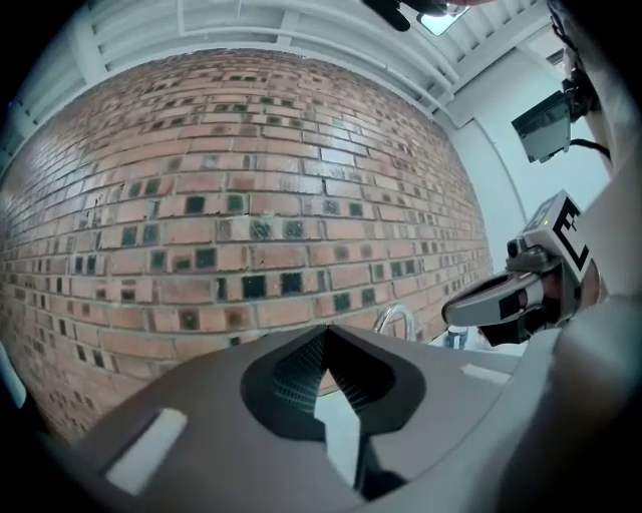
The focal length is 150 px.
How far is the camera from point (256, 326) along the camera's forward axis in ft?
0.916

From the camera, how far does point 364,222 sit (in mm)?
419

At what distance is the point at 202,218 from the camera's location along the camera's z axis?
27.0 centimetres

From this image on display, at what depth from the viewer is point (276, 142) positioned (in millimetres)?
360

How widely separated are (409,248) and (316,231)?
1.093ft

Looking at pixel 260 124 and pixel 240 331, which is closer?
pixel 240 331

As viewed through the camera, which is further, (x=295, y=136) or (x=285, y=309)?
(x=295, y=136)

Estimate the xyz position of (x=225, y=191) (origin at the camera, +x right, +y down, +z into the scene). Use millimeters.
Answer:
(-221, -141, 296)

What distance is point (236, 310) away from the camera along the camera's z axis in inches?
10.66

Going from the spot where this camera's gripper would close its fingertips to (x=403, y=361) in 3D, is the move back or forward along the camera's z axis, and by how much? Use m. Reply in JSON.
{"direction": "back", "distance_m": 0.057}

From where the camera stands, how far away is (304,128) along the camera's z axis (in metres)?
0.403

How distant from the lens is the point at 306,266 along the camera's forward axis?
339 mm

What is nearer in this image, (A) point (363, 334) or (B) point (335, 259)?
(A) point (363, 334)

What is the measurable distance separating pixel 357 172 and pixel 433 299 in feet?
1.762

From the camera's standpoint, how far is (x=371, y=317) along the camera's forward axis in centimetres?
37.9

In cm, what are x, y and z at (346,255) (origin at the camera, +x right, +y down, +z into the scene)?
(6.1, 0.5, 38.0)

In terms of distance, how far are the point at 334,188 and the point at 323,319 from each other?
0.340 m

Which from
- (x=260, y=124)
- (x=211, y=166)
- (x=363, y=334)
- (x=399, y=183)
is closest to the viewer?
(x=363, y=334)

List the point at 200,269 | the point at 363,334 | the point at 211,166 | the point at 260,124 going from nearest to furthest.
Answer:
the point at 363,334
the point at 200,269
the point at 211,166
the point at 260,124

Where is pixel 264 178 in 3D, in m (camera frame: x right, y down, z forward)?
(-0.142, -0.183, 0.333)

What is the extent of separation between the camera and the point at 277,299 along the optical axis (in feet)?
0.998

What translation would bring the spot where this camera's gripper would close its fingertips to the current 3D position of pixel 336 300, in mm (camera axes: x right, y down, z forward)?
(25, 57, 242)

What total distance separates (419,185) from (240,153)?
2.272 feet

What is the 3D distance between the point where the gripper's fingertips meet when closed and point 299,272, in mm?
229

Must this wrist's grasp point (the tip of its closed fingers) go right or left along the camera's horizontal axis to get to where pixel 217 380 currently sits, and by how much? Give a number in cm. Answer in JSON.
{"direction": "left", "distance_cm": 4.9}

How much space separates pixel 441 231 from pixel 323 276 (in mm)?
605

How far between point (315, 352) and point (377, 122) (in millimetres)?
879
